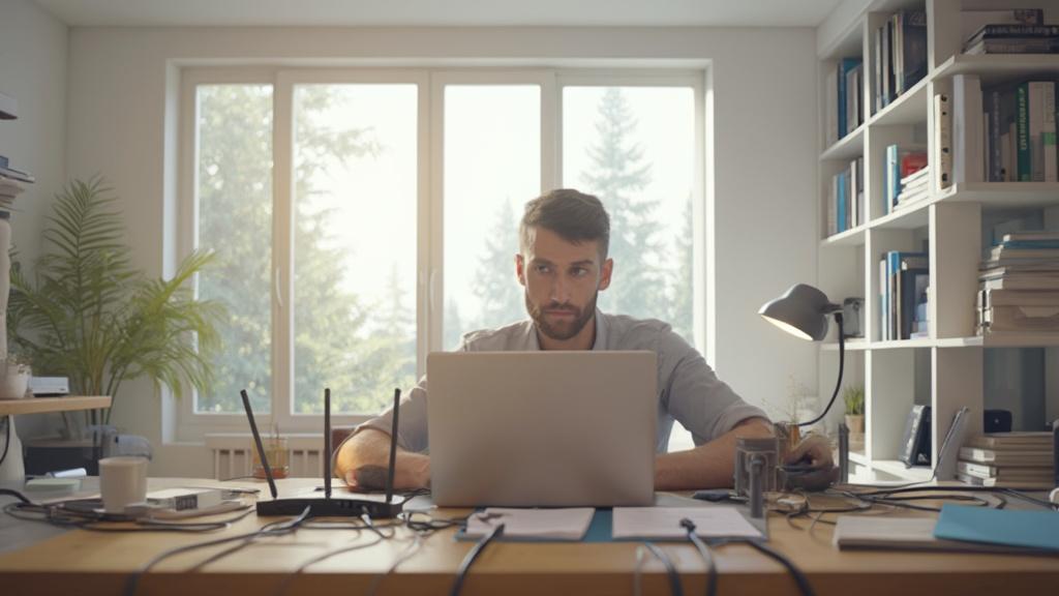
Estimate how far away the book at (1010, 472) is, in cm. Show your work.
Endpoints: (958, 468), (1052, 475)
True size ≈ 29.4 cm
Size in the image = sqrt((1052 - 958)^2 + (475 - 468)^2) = 94 px
Focal length ≈ 980 px
Depth = focal length * true size / size in the image = 980 * 29.4 / 94 = 306.5 cm
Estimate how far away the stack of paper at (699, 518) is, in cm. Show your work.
Endpoints: (612, 523), (751, 522)
True size ≈ 21.0 cm
Size in the image = sqrt((751 - 612)^2 + (523 - 522)^2) = 139 px
Depth = focal length * true size / size in the image = 980 * 21.0 / 139 = 148.1 cm
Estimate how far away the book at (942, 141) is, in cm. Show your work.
Endpoints: (942, 93), (944, 189)
True size ≈ 31.3 cm
Size in the image = sqrt((944 - 942)^2 + (189 - 93)^2) = 96 px
Depth = focal length * true size / size in the image = 980 * 31.3 / 96 = 319.5 cm
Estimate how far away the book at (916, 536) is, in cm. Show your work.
Endpoints: (833, 543), (1024, 549)
True size ≈ 26.0 cm
Size in the image = sqrt((1024 - 833)^2 + (549 - 543)^2) = 191 px
Depth = focal length * true size / size in the image = 980 * 26.0 / 191 = 133.4 cm
